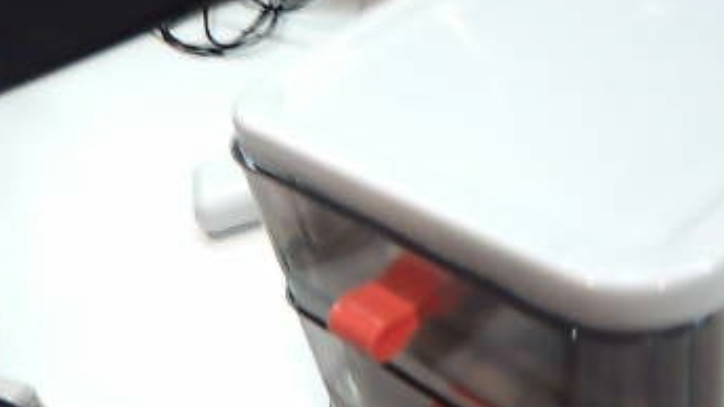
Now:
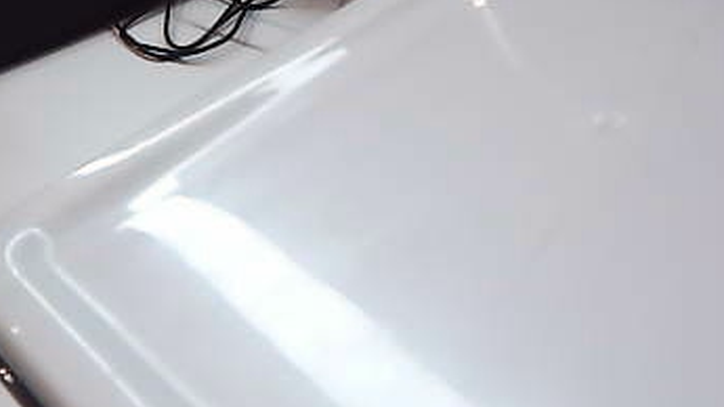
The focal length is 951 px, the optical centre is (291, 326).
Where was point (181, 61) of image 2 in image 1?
[226, 56]
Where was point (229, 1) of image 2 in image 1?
[260, 6]
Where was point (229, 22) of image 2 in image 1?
[265, 23]
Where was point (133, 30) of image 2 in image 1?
[176, 32]
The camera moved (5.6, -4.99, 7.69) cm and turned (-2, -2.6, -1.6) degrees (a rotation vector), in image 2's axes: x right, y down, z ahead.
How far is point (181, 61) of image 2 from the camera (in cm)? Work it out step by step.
In image 1: (226, 56)
Lens distortion: small
Corrected for the turn = (226, 56) rotated by (2, 2.6, 1.6) degrees = (277, 19)
Shift in x = 277 − 181 = 96 px
Pixels from centre = 277 − 291 = -14 px
Depth = (focal length × move right − pixels from centre × move ahead) ÷ shift = (951 × 5.6 − (-14) × 7.69) ÷ 96 = (5325.6 − (-107.66)) ÷ 96 = 5433.26 ÷ 96 = 56.6 cm
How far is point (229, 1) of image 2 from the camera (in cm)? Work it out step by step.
In image 1: (260, 6)
Lens distortion: small
Corrected for the turn = (260, 6) rotated by (2, 2.6, 1.6) degrees = (313, -31)
Shift in x = 313 − 229 = 84 px
Pixels from centre = 313 − 291 = 22 px
Depth = (focal length × move right − pixels from centre × move ahead) ÷ shift = (951 × 5.6 − 22 × 7.69) ÷ 84 = (5325.6 − 169.18) ÷ 84 = 5156.42 ÷ 84 = 61.4 cm
